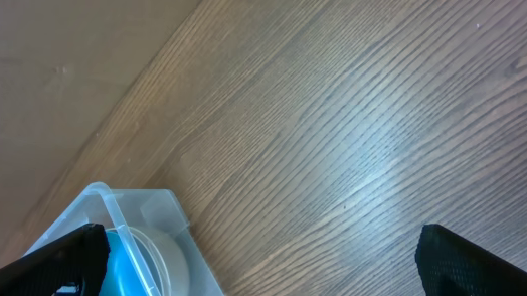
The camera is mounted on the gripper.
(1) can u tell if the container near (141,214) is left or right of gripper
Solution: That's left.
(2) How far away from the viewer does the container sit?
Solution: It's 489 mm away.
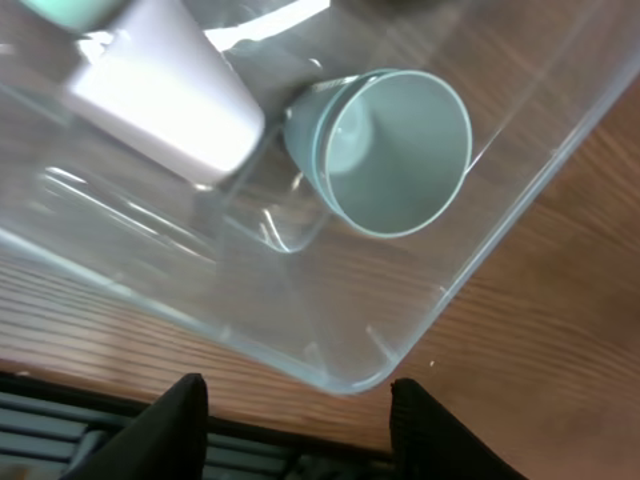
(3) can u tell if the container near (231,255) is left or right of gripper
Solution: That's left.
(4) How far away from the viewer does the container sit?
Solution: It's 317 mm away.
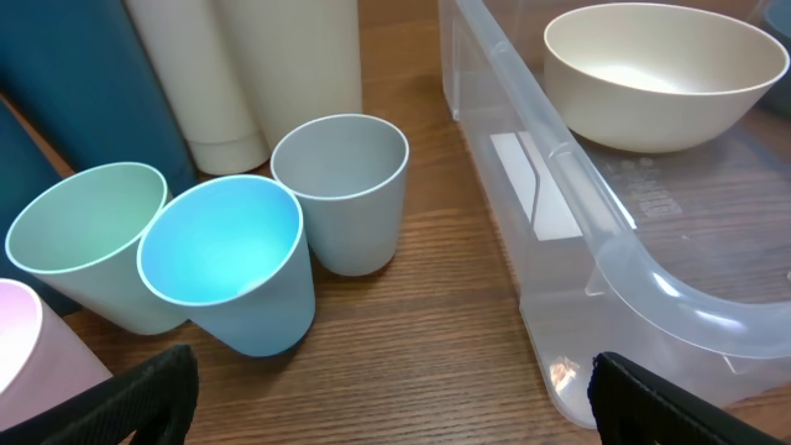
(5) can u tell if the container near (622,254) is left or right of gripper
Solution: That's right.
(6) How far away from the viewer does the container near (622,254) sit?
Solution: It's 113 mm away.
